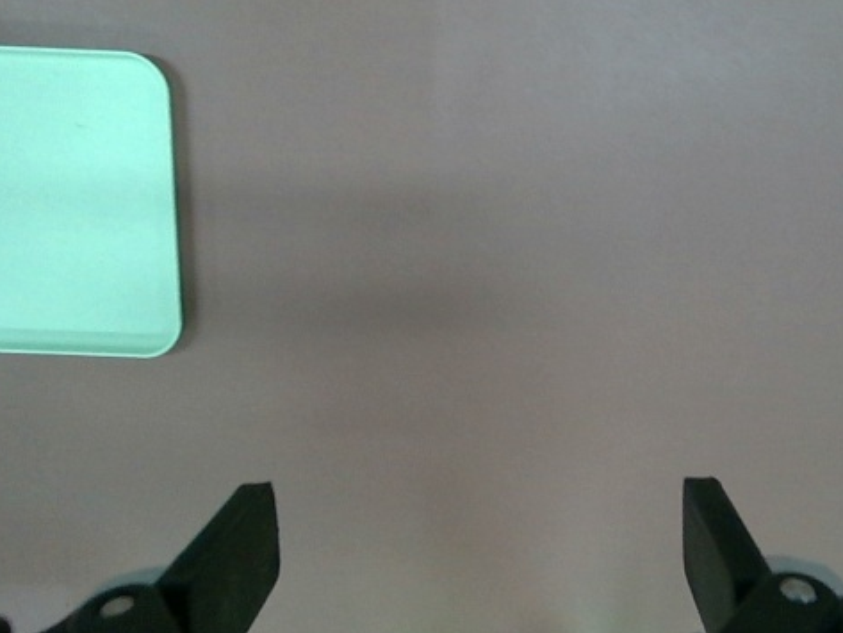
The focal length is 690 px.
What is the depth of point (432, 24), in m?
0.567
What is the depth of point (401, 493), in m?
0.655
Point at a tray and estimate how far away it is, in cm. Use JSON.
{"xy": [65, 211], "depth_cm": 59.6}
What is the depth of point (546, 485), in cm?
65.3
